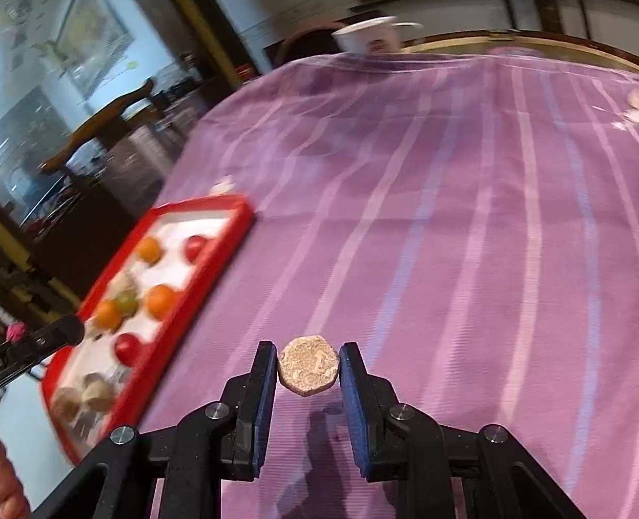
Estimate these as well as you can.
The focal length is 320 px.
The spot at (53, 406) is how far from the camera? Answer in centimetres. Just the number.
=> 22.3
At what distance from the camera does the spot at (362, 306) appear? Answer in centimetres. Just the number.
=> 19.5
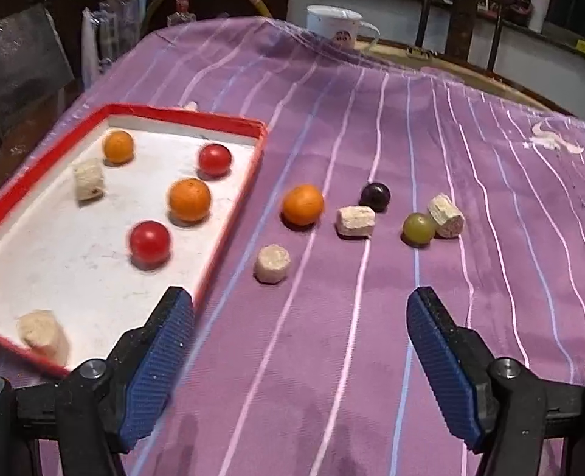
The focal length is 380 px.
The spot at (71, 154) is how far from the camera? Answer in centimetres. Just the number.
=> 34.2
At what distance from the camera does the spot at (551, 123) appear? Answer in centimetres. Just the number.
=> 56.0
